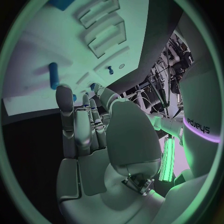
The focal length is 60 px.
Query: What's the camera's distance to the small blue peg at 110,70 (cm)?
Result: 16.9cm
Query: I'd like to know which is nearer the camera: point 126,75 or point 106,57.
Result: point 106,57
Query: How much distance separates the camera from point 105,43 (cm)?
Result: 8.7cm
